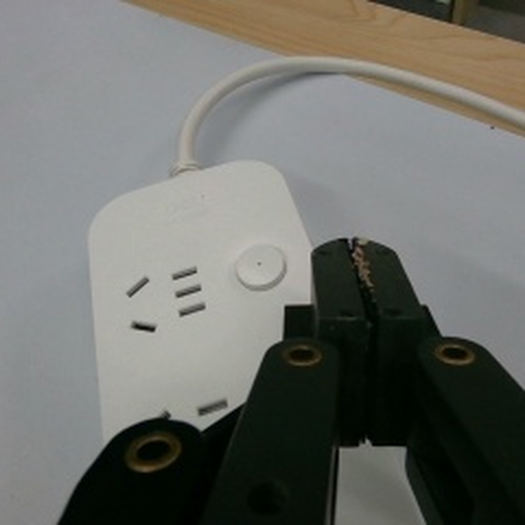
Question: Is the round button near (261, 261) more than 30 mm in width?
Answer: No

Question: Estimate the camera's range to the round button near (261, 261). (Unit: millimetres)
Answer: 139

